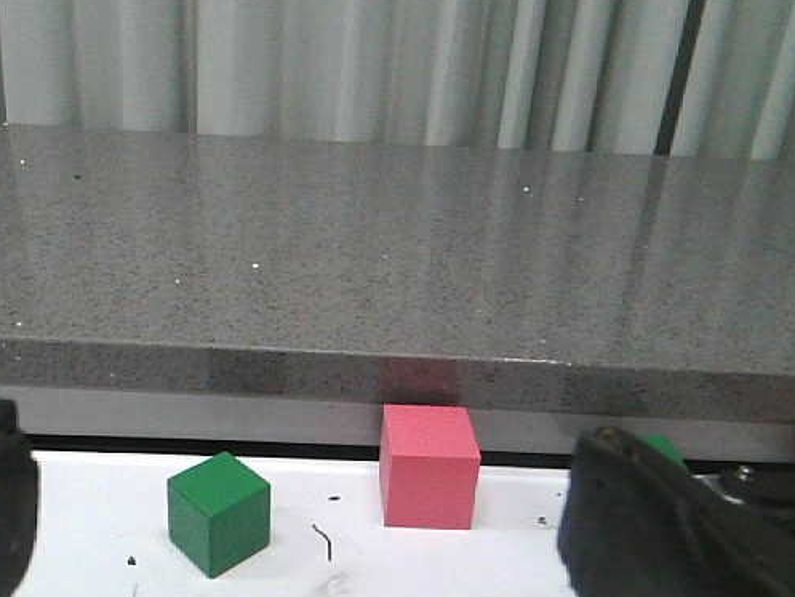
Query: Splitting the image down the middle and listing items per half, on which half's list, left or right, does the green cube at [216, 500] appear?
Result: Left.
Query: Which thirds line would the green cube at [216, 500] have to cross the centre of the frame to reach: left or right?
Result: Right.
